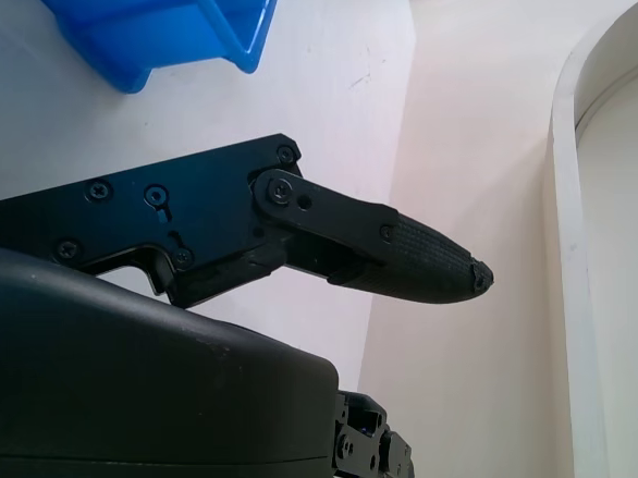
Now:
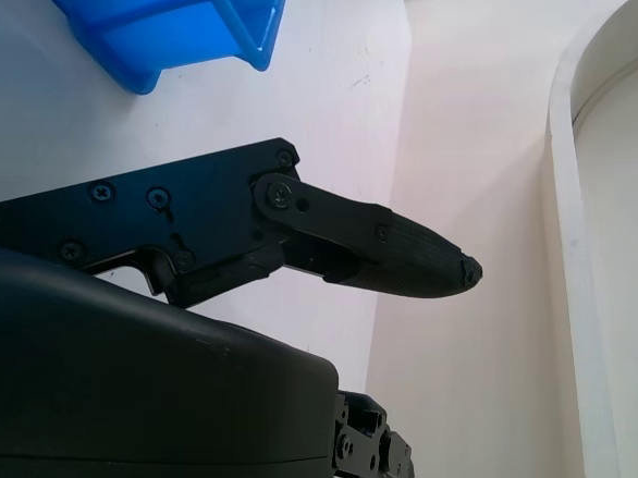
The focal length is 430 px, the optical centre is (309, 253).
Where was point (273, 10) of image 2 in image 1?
[264, 11]
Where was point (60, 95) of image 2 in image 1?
[47, 93]
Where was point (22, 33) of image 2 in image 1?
[8, 31]
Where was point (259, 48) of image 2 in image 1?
[247, 51]
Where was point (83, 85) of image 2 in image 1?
[71, 84]
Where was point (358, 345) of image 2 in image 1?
[352, 345]
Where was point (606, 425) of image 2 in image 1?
[598, 431]
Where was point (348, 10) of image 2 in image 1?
[350, 9]
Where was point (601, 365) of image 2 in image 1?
[595, 371]
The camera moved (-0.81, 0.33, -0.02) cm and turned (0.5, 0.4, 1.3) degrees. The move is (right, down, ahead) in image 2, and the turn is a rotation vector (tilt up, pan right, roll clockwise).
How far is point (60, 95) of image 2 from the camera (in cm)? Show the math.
In image 1: (47, 93)
Lens distortion: small
Corrected for the turn = (47, 93) rotated by (-0.5, -0.4, -1.3) degrees = (40, 103)
Parallax in x = 40 − 60 = -20 px
Pixels from centre = 40 − 309 = -269 px
Depth = (focal length × move right − pixels from centre × move ahead) ÷ parallax = (430 × (-0.81) − (-269) × (-0.02)) ÷ (-20) = (-348.3 − 5.38) ÷ (-20) = -353.68 ÷ (-20) = 17.7 cm
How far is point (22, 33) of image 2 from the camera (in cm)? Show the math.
In image 1: (8, 31)
Lens distortion: small
Corrected for the turn = (8, 31) rotated by (-0.5, -0.4, -1.3) degrees = (0, 42)
Parallax in x = 0 − 22 = -22 px
Pixels from centre = 0 − 309 = -309 px
Depth = (focal length × move right − pixels from centre × move ahead) ÷ parallax = (430 × (-0.81) − (-309) × (-0.02)) ÷ (-22) = (-348.3 − 6.18) ÷ (-22) = -354.48 ÷ (-22) = 16.1 cm
